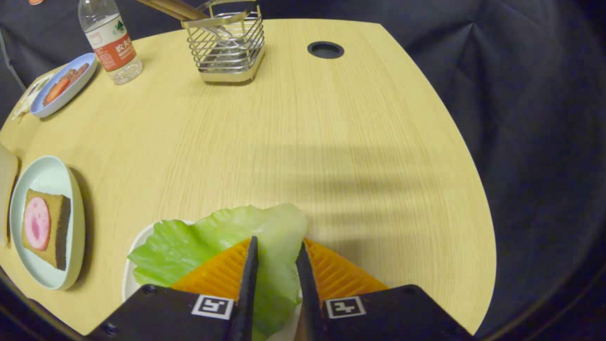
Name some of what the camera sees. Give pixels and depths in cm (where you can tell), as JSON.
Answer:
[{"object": "round pink slice", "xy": [36, 223]}, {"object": "clear plastic water bottle", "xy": [109, 31]}, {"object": "small blue dish", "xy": [64, 85]}, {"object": "light wooden tabletop", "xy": [318, 145], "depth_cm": 21.0}, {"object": "pale blue oval plate", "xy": [58, 275]}, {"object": "wire basket", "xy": [226, 43]}]

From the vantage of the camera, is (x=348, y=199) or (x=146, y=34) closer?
(x=348, y=199)

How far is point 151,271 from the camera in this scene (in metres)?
0.114

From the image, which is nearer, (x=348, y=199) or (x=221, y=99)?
(x=348, y=199)

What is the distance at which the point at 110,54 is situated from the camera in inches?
7.72

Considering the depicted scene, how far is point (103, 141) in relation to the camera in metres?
0.200

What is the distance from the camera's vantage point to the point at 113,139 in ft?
0.664

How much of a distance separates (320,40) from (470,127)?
0.565 meters

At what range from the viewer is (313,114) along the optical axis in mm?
231

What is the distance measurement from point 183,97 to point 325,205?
22.6 centimetres

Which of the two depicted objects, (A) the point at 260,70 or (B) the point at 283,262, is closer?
(B) the point at 283,262

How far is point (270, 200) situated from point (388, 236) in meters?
0.100

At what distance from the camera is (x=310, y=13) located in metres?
0.458

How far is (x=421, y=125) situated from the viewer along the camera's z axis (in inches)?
9.10

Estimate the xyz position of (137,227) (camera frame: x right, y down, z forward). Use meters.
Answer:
(-0.140, 0.064, 0.152)

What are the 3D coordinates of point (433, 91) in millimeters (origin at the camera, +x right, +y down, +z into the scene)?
(194, -123, 270)

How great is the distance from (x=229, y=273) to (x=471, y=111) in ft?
2.493

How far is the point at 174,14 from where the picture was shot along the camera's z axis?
0.140 metres
